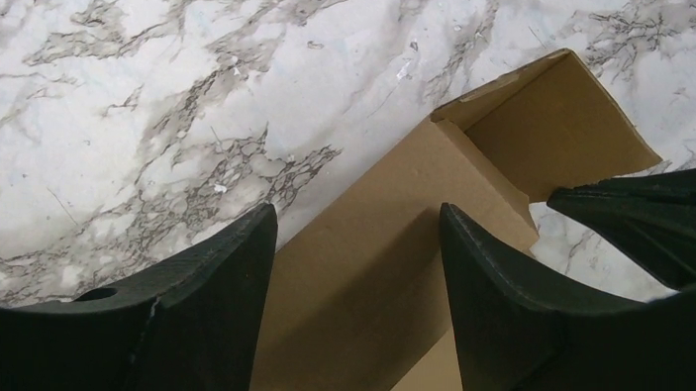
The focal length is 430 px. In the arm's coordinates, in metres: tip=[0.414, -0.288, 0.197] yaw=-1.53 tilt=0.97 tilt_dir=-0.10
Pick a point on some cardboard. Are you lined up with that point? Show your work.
Cardboard: pixel (535, 134)
Spot straight below the gripper: (355, 212)
Offset right in the image ≈ 0.090 m
Offset up in the image ≈ 0.034 m
Image right, in the arm's axes = (cos(yaw), sin(yaw)) = (cos(-1.53), sin(-1.53)) = (0.041, -0.999)
Image up, in the arm's axes = (-sin(yaw), cos(yaw)) = (0.999, 0.041)
Move = offset right × image right + offset up × image up = 0.090 × (0.041, -0.999) + 0.034 × (0.999, 0.041) = (0.038, -0.089) m
Target = tip + move = (0.414, -0.288) + (0.038, -0.089) = (0.452, -0.377) m
Length of the move = √(0.038² + (-0.089)²) = 0.097 m
Lined up (within 0.02 m)? 0.097 ≥ 0.02, so no
